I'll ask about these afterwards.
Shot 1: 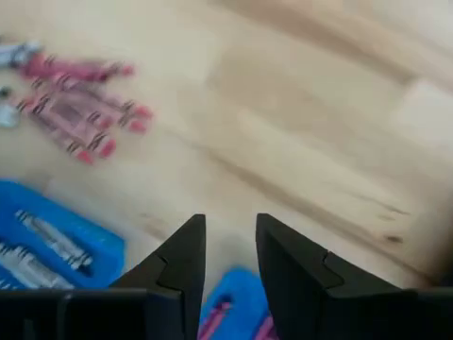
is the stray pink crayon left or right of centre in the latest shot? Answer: Left.
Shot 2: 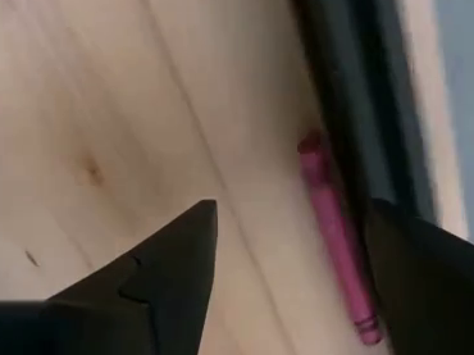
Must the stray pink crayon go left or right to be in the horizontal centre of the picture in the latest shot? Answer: Left.
